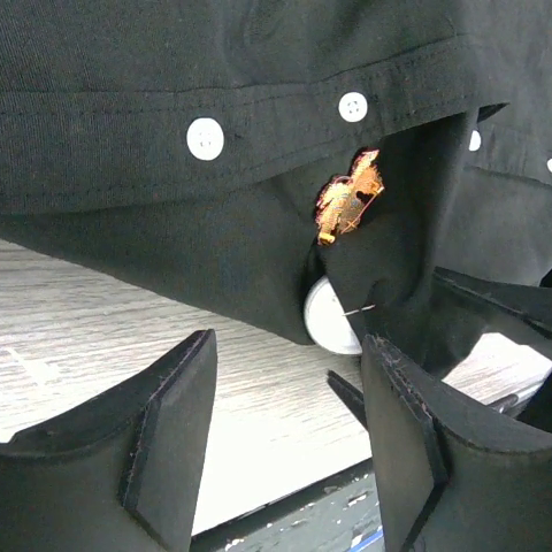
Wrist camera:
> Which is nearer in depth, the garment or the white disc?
The garment
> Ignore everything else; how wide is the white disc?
Roughly 17 millimetres
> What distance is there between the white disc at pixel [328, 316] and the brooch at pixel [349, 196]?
Roughly 53 millimetres
